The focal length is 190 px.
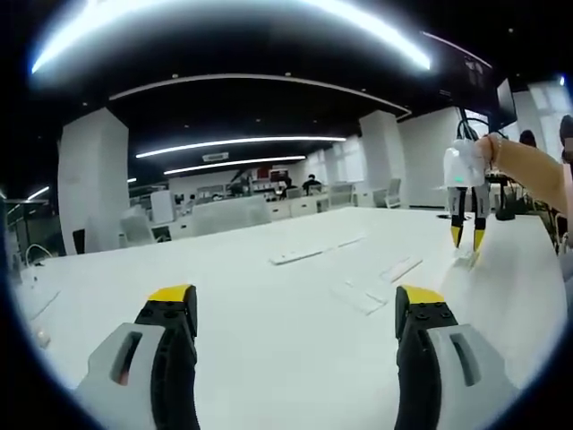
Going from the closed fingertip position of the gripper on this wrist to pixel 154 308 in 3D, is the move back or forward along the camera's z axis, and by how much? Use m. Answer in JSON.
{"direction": "back", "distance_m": 0.054}

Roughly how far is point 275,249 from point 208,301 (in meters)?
0.378

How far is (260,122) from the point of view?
155.82 inches

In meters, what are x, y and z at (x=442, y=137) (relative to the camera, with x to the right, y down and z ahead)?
(3.382, -1.690, 3.036)

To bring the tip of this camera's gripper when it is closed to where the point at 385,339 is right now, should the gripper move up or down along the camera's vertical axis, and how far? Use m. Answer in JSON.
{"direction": "down", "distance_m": 0.100}

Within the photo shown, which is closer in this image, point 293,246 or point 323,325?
point 323,325

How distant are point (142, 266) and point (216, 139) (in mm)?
4425

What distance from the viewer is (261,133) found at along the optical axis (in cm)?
448.5

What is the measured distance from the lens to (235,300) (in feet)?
1.076

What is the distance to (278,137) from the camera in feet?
15.732

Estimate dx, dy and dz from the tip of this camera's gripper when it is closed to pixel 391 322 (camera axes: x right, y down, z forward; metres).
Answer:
(0.132, 0.095, 0.070)

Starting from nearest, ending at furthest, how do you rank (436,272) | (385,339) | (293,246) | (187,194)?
1. (385,339)
2. (436,272)
3. (293,246)
4. (187,194)

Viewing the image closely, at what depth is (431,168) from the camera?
3.509 m

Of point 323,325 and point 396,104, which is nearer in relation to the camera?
point 323,325

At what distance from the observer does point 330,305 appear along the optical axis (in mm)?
273

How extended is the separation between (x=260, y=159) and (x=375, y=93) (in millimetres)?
3529

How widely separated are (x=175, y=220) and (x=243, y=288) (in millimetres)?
2443

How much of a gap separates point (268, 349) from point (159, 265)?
66.3cm

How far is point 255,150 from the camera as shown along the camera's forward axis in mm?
5159

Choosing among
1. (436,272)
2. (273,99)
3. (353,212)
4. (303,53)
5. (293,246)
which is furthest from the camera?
(273,99)

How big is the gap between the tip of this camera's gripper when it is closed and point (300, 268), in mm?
363

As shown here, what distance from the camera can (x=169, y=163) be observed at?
453.0cm

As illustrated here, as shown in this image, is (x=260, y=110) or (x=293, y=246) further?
(x=260, y=110)

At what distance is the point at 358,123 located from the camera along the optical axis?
14.499ft

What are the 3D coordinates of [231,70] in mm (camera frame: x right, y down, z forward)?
(-894, -2038, 2046)

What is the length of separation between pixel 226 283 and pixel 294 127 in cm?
465.4

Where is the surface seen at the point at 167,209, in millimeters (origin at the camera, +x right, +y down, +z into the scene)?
(-1736, -41, 2196)
